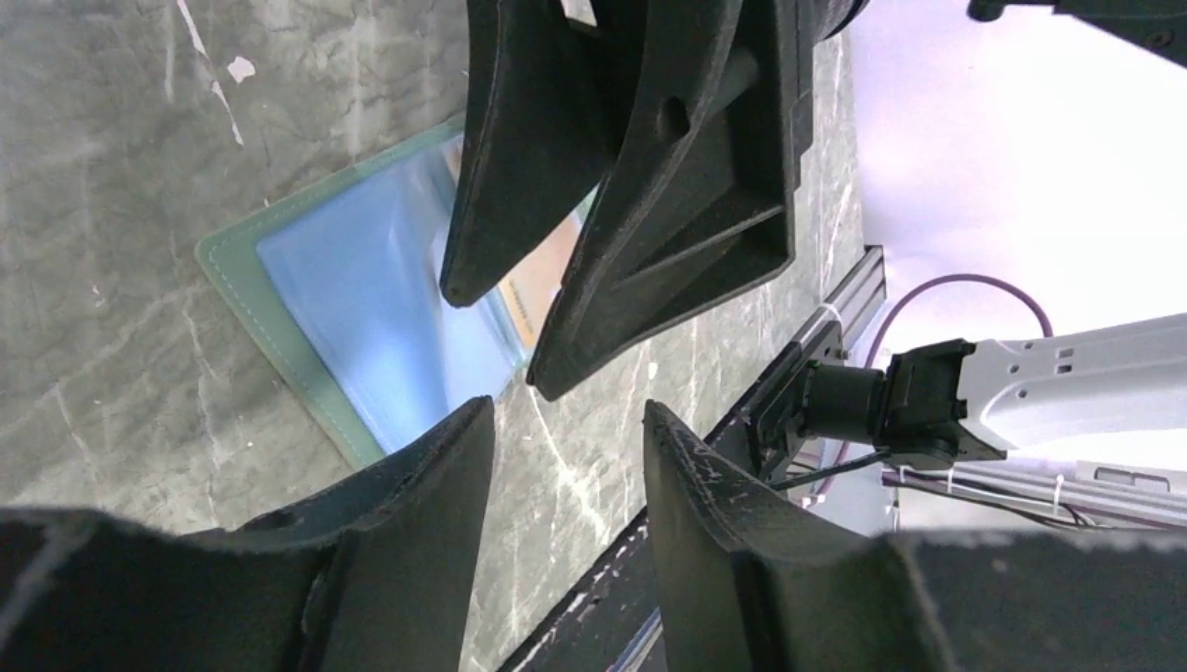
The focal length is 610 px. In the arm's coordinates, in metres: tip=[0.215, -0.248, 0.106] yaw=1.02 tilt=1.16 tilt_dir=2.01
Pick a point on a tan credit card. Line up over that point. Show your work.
Tan credit card: at (529, 286)
Where the gripper would land: (357, 386)
Offset right in the picture ≈ 0.079 m
Offset up in the picture ≈ 0.039 m
Picture right, in the arm's axes = (cos(yaw), sin(yaw)) = (cos(1.02), sin(1.02)) = (0.523, 0.852)
Picture up, in the arm's axes = (-sin(yaw), cos(yaw)) = (-0.852, 0.523)
Move = offset right × picture right + offset up × picture up = 0.079 × (0.523, 0.852) + 0.039 × (-0.852, 0.523) = (0.008, 0.088) m
Goal = tip + move = (0.215, -0.248) + (0.008, 0.088) = (0.223, -0.160) m
Length of the move = √(0.008² + 0.088²) = 0.088 m
Already lined up (within 0.02 m)? 0.088 ≥ 0.02, so no
